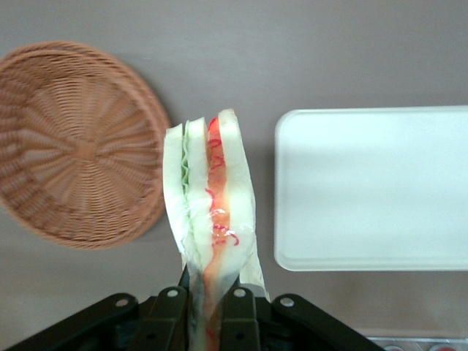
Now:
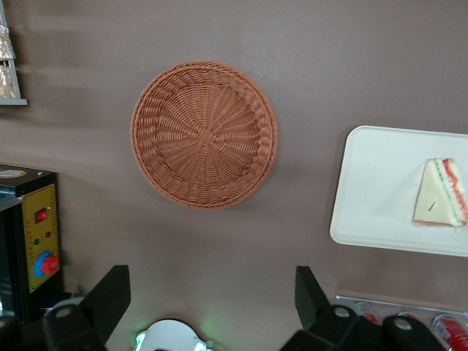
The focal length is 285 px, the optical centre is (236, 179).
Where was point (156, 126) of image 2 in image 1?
[17, 144]
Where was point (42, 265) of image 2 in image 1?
out of view
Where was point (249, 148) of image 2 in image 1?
[147, 160]
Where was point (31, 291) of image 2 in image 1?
out of view
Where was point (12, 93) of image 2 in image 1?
out of view
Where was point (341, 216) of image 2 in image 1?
[288, 234]
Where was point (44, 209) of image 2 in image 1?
out of view
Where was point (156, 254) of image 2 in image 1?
[61, 308]
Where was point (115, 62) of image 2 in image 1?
out of view
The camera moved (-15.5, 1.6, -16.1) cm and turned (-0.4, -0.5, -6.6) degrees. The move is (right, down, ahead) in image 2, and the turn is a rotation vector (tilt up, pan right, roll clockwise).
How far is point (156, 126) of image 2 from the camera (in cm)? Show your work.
Match in image 1: (17, 144)
Lens distortion: small
With the camera's turn undone = (17, 144) rotated by (0.4, 0.5, 6.6) degrees = (26, 118)
Shift in x = 26 - 156 = -130 px
Pixels from centre = 26 - 236 = -210 px
Depth = (focal length · move right - pixels from centre · move ahead) / shift = (285 · (-15.5) - (-210) · (-16.1)) / (-130) = (-4417.5 - 3381) / (-130) = -7798.5 / (-130) = 60.0 cm
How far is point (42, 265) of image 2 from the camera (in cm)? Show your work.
Match in image 1: out of view, so can't triangulate
Depth by eye ≈ 63.7 cm
